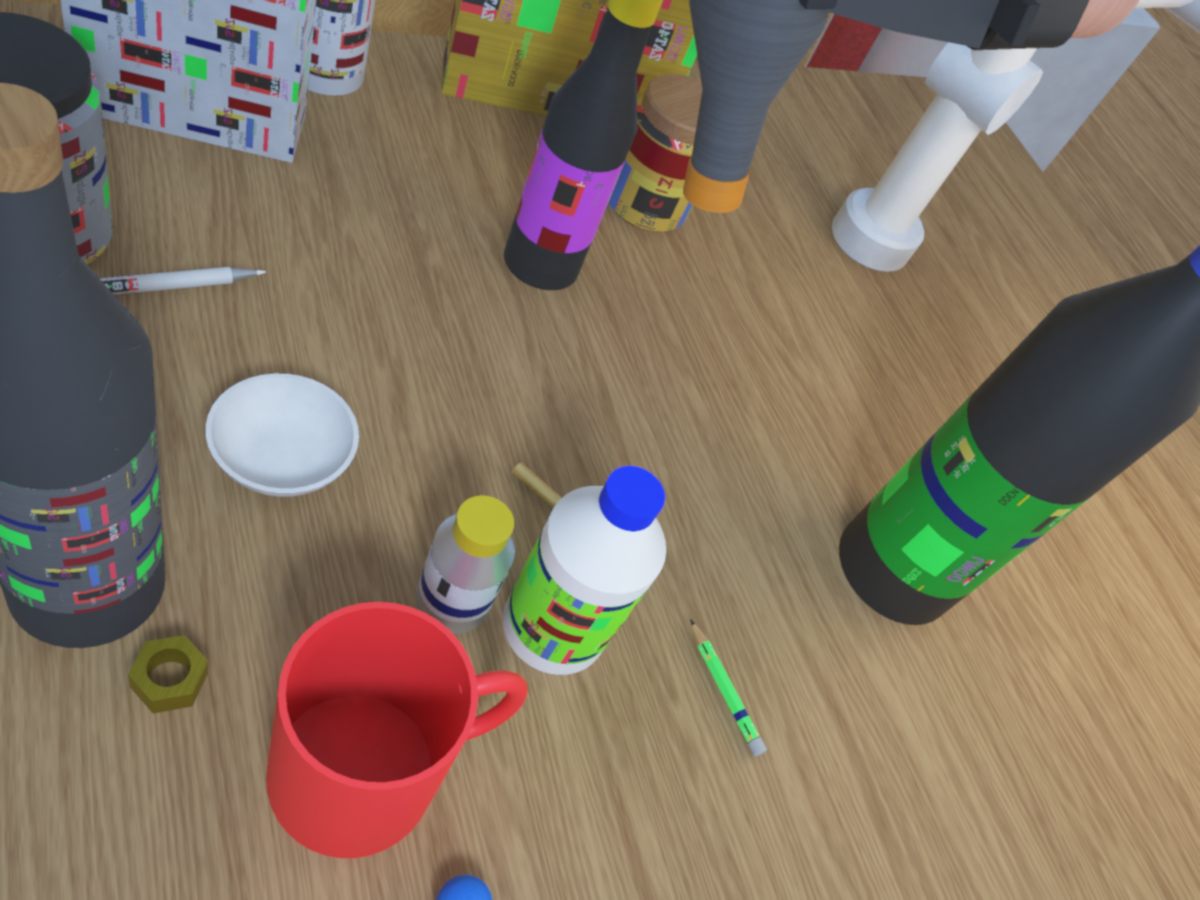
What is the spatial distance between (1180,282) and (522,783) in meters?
0.415

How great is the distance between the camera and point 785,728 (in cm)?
61.6

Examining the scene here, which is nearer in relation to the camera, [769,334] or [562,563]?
[562,563]

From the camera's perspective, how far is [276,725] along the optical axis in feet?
1.443

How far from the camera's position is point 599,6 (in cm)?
81.0

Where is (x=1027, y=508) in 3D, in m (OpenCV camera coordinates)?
(0.241, 0.033, 0.576)

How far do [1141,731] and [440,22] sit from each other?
41.45 inches

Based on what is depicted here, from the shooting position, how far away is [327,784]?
42.1cm

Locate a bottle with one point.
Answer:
[587,572]

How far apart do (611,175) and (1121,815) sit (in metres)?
0.532

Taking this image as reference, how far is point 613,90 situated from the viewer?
0.644 metres

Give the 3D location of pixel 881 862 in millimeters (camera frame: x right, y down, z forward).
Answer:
(161, 236, 585)

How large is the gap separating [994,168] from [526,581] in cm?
78.3

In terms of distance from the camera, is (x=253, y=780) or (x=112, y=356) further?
(x=253, y=780)

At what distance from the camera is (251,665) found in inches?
21.27

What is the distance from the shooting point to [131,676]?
0.502 m

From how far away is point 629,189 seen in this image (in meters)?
0.815

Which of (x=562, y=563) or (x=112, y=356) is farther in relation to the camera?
(x=562, y=563)
